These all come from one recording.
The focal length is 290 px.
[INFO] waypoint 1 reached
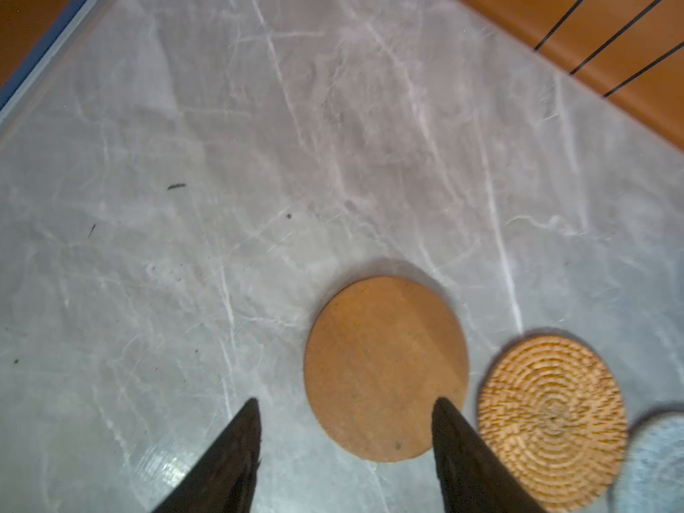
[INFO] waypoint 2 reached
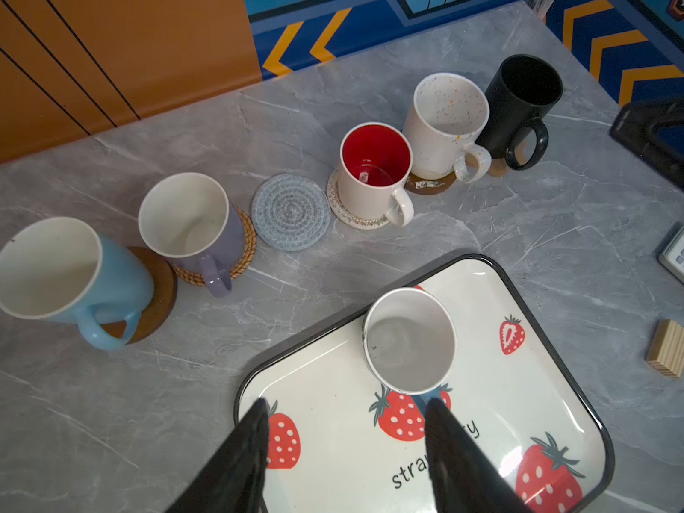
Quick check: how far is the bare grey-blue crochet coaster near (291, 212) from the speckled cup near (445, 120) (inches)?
9.7
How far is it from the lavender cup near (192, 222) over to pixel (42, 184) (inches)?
8.9
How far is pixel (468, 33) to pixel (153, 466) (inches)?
29.9
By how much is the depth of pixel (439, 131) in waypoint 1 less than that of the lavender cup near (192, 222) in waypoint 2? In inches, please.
5.8
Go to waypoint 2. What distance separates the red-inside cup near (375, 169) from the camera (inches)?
15.8
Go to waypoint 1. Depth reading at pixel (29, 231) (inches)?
7.6
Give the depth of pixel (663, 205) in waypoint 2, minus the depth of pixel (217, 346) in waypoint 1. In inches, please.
9.0
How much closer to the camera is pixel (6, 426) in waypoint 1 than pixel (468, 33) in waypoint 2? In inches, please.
13.3
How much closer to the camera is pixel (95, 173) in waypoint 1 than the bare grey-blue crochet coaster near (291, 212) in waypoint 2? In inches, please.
7.5
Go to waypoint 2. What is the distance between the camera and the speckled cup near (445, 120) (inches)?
15.6
